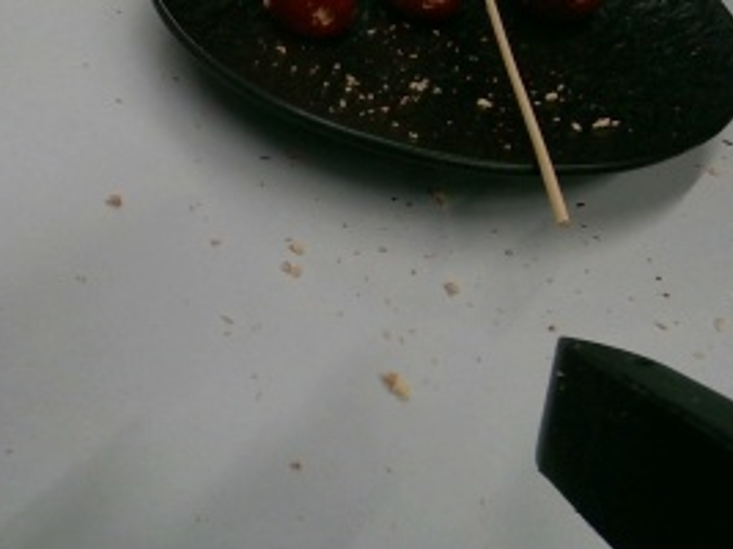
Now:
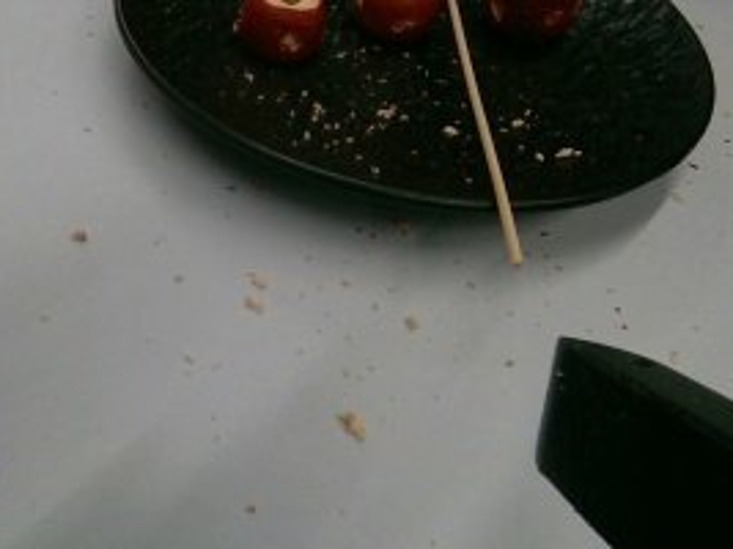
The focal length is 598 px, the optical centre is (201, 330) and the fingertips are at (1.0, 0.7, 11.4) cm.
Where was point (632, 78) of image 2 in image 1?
[666, 54]
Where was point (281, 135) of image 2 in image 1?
[317, 102]
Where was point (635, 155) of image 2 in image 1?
[674, 124]
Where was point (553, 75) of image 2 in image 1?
[584, 52]
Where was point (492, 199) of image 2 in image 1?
[534, 162]
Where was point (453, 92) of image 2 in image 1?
[485, 67]
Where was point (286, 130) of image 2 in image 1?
[322, 98]
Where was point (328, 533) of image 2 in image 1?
[375, 490]
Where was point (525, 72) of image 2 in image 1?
[556, 50]
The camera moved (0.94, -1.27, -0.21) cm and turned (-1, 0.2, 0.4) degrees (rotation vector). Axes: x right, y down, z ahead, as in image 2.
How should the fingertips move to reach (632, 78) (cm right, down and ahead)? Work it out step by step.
In image 1: (666, 54)
Lens distortion: small
With the camera's turn undone = (666, 54) rotated by (1, -0.2, -0.4) degrees = (665, 39)
Disparity in y = 39 − 78 = -39 px
Pixels from centre = 39 − 330 = -291 px
Depth = (focal length × move down − pixels from centre × move ahead) / disparity = (598 × (-1.27) − (-291) × (-0.21)) / (-39) = (-759.46 − 61.11) / (-39) = -820.57 / (-39) = 21.0 cm
Right of the camera ≈ 15.3 cm
Down from the camera ≈ -9.0 cm
Offset = (right, down, depth) − fingertips = (15.3, -9.0, 21.0) − (1.0, 0.7, 11.4) = (14.3, -9.7, 9.6) cm
Between the fingers? no
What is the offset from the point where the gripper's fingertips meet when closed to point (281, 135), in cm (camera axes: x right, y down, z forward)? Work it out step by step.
In image 1: (317, 102)
Lens distortion: small
With the camera's turn undone = (317, 102) rotated by (1, -0.2, -0.4) degrees = (314, 89)
Disparity in y = 89 − 135 = -46 px
Pixels from centre = 89 − 330 = -241 px
Depth = (focal length × move down − pixels from centre × move ahead) / disparity = (598 × (-1.27) − (-241) × (-0.21)) / (-46) = (-759.46 − 50.61) / (-46) = -810.07 / (-46) = 17.6 cm
Right of the camera = (x − centre x) × depth / focal length = (281 − 201) × 17.6 / 598 = 2.4 cm
Down from the camera = (y − centre y) × depth / focal length = (135 − 330) × 17.6 / 598 = -5.7 cm
Offset = (right, down, depth) − fingertips = (2.4, -5.7, 17.6) − (1.0, 0.7, 11.4) = (1.4, -6.4, 6.2) cm
Between the fingers? no
